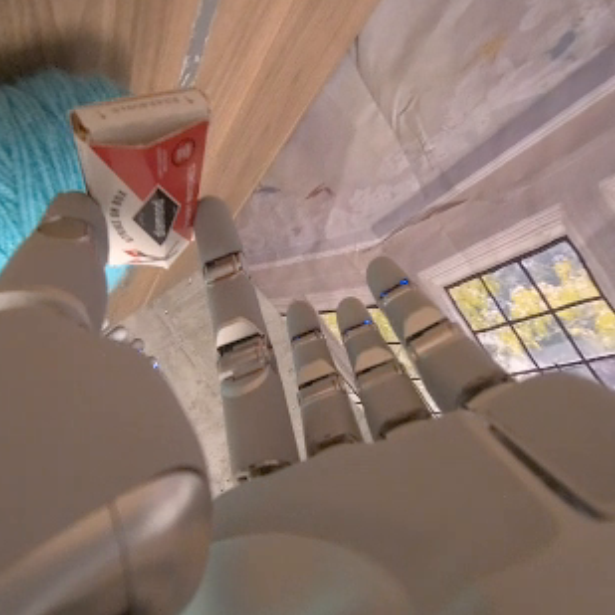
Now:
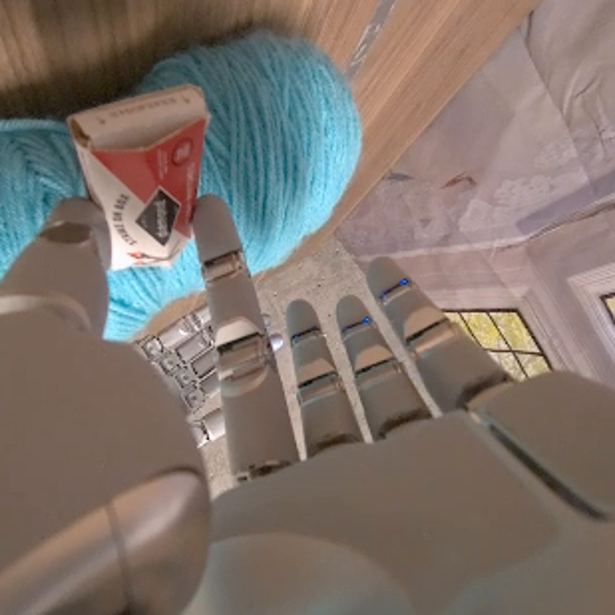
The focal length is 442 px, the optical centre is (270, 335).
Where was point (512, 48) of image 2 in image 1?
[345, 71]
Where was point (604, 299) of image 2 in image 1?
[447, 289]
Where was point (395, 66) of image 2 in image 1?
[229, 91]
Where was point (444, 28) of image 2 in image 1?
[270, 56]
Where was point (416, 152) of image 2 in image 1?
[280, 166]
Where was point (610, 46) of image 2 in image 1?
[419, 71]
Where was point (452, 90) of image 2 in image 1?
[300, 109]
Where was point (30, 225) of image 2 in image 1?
out of view
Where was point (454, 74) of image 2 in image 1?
[297, 95]
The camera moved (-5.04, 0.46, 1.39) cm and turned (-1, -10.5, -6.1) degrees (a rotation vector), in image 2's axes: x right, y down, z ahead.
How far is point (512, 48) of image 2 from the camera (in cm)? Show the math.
In image 1: (345, 71)
Lens distortion: small, but non-square pixels can throw off triangulation
Estimated depth: about 49.0 cm
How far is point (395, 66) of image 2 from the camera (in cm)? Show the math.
In image 1: (229, 91)
Lens distortion: small, but non-square pixels can throw off triangulation
Estimated depth: about 38.7 cm
